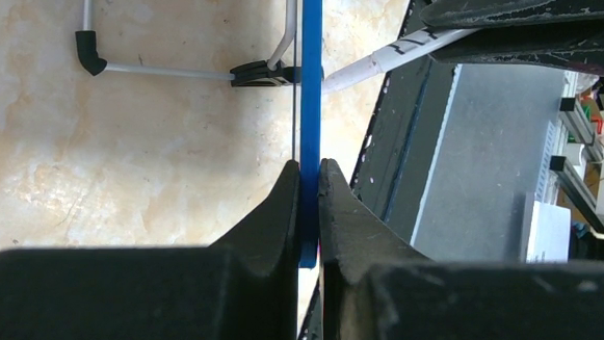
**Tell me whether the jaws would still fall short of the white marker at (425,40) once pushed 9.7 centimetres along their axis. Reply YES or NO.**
NO

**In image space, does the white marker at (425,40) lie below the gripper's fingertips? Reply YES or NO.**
NO.

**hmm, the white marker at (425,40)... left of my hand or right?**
My answer: right.

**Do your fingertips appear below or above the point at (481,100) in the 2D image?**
The fingertips appear below the point at (481,100) in the 2D image.

